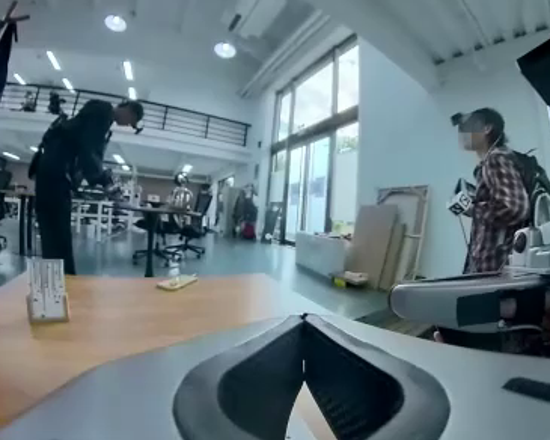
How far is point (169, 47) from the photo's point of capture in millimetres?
4325

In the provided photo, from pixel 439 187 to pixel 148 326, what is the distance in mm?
2676

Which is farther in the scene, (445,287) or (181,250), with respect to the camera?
(181,250)

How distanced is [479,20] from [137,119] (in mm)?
3047

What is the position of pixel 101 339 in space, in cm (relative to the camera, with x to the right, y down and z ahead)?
(-36.3, 25.3, 39.7)

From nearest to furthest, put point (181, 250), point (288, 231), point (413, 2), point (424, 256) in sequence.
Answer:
point (413, 2)
point (424, 256)
point (181, 250)
point (288, 231)

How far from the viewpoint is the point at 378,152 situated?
9.248 ft

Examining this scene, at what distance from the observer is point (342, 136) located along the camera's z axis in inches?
147.98

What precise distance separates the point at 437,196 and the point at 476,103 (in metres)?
1.100

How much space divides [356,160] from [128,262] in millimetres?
3580

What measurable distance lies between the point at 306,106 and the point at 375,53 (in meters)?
2.014

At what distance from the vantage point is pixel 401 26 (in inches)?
59.43

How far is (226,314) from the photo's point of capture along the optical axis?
61.9 centimetres

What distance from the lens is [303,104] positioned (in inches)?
185.24

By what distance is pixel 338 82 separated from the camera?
382.2 centimetres

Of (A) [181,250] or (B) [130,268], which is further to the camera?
(A) [181,250]

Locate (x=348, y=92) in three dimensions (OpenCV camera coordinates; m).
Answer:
(1.300, -2.289, 3.592)

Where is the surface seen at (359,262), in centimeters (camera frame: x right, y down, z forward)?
(105.4, 55.5, 274.6)

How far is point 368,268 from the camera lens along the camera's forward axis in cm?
259.8

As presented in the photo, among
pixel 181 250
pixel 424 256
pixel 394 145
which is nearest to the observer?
pixel 424 256

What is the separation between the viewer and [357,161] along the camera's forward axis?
3157 mm

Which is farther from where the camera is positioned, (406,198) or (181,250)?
(181,250)

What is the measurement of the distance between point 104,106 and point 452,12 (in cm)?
289.0
